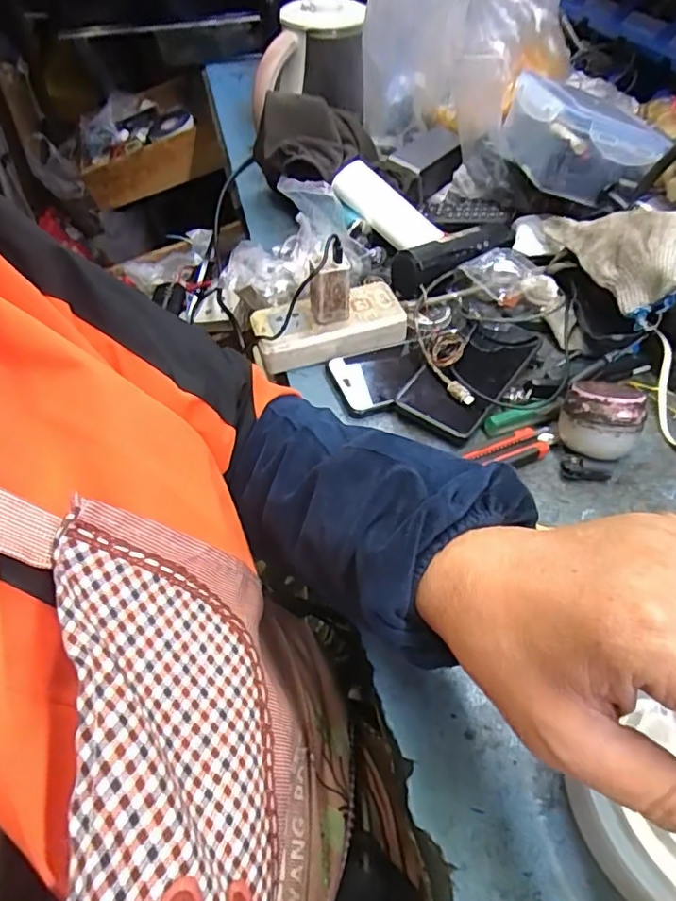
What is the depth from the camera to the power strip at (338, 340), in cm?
57.2
